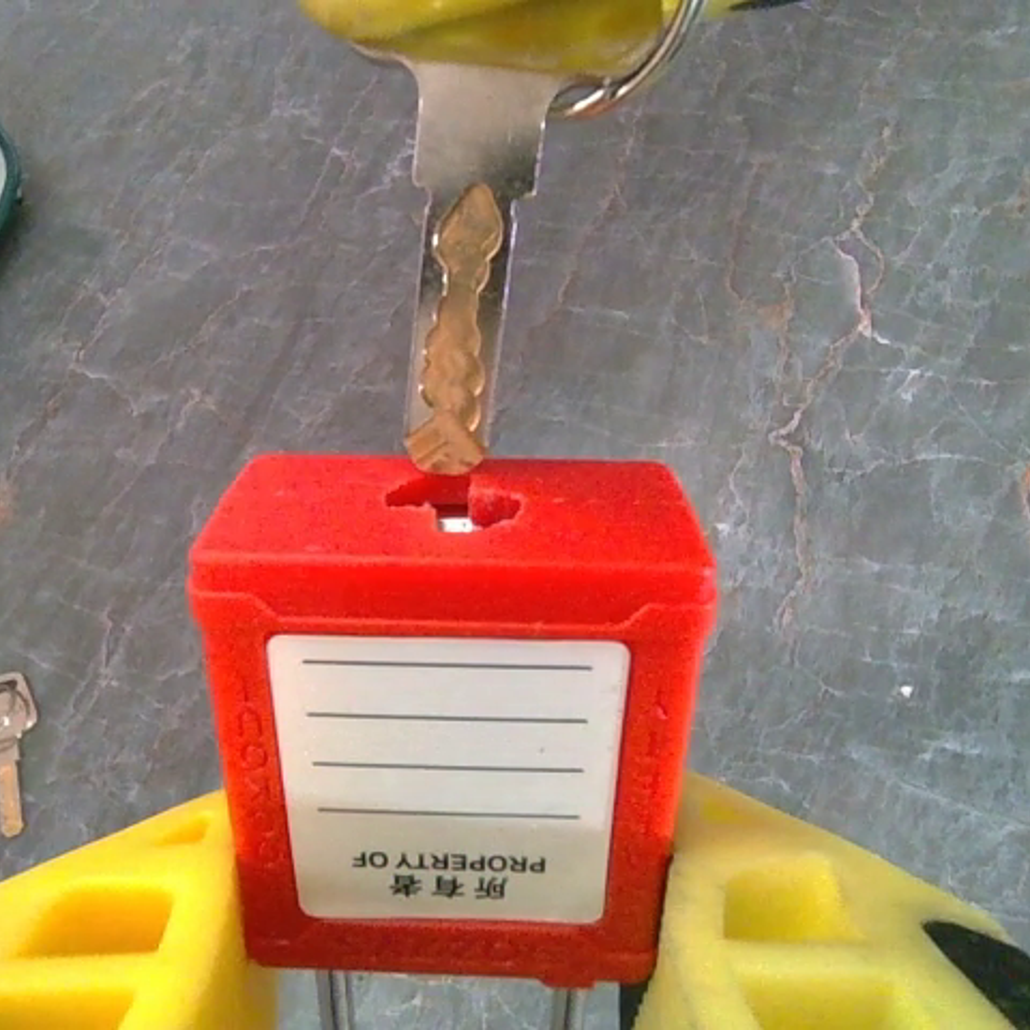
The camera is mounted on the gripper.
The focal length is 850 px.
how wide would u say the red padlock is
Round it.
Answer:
4 centimetres
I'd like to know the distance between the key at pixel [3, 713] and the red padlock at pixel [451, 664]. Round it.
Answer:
26 centimetres
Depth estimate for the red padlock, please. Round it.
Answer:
6 centimetres
